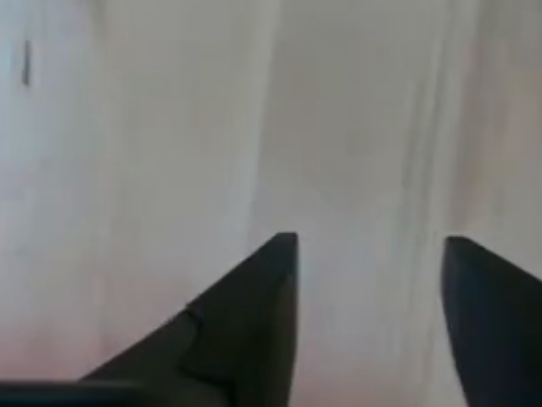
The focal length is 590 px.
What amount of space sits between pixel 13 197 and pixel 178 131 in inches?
2.28

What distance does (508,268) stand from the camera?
0.290 ft

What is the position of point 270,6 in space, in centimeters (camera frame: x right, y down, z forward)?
(0.0, -6.0, 17.9)

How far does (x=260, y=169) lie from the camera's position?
190 mm

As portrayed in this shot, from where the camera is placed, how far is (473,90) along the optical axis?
180mm

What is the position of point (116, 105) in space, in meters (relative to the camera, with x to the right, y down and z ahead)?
(-0.048, -0.031, 0.189)

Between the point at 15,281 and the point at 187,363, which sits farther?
the point at 15,281

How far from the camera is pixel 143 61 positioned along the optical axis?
185 millimetres

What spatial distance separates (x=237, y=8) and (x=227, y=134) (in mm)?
39

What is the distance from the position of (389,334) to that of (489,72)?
9.2 cm

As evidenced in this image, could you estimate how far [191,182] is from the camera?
0.632 feet

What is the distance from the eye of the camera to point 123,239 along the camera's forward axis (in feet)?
0.65

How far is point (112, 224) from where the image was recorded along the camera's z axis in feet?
0.65

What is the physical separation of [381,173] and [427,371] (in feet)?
0.23

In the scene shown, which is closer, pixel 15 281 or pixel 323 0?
pixel 323 0

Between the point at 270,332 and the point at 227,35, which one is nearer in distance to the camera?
the point at 270,332

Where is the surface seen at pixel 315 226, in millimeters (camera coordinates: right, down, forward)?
(15, 7, 193)

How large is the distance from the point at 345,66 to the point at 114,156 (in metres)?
0.08

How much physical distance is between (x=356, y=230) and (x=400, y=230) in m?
0.01

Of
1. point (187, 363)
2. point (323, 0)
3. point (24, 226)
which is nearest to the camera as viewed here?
point (187, 363)

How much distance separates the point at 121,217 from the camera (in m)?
0.20

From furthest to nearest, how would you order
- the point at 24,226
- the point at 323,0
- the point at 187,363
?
the point at 24,226 → the point at 323,0 → the point at 187,363

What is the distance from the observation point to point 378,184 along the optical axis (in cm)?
18.8
